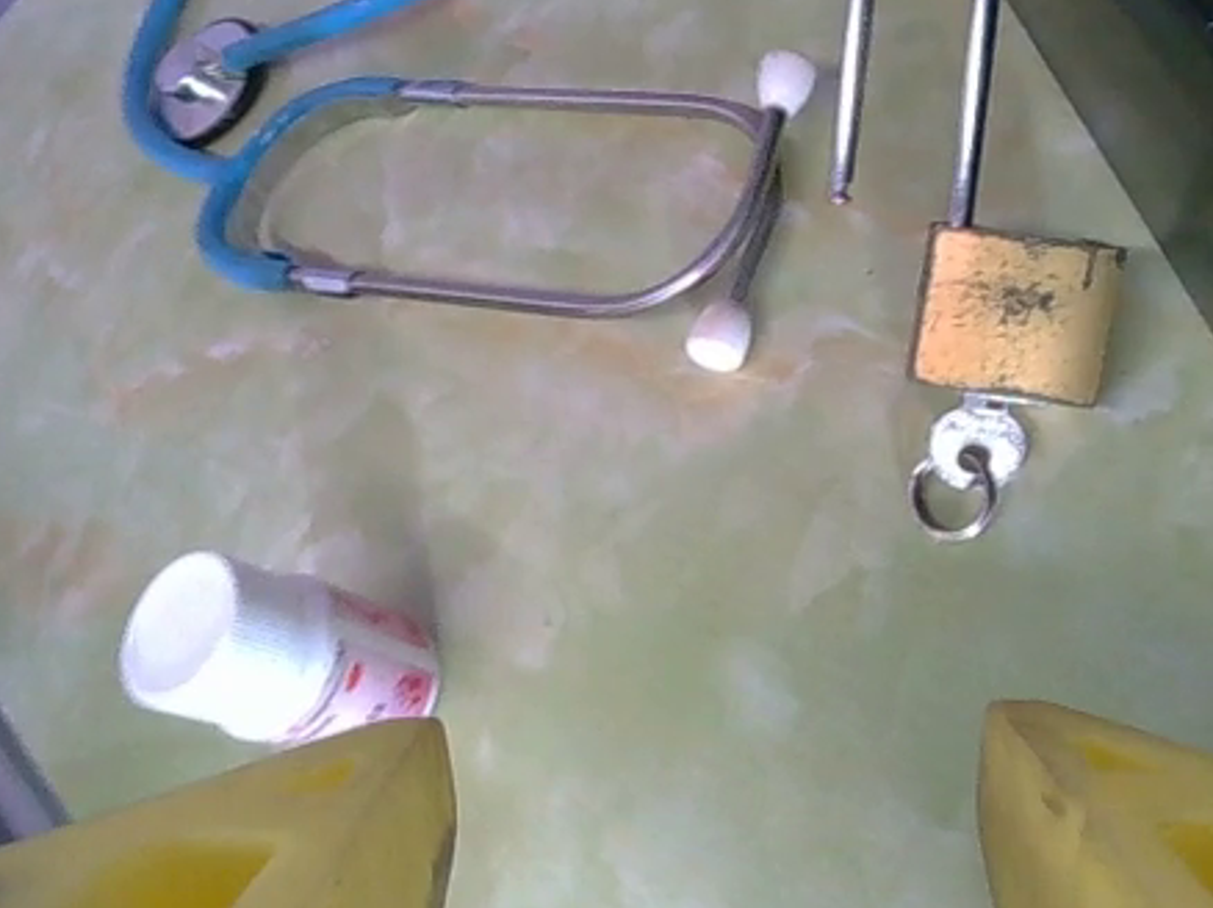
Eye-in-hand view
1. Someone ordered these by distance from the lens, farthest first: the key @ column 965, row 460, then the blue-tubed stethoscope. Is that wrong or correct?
wrong
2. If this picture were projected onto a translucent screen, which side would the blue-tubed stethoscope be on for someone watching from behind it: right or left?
right
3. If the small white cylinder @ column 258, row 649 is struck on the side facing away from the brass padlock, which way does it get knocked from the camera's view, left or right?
right
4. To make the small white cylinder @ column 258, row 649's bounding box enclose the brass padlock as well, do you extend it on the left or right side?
right
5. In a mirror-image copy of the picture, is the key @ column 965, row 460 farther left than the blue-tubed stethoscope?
yes
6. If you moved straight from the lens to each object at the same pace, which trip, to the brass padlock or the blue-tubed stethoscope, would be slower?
the blue-tubed stethoscope
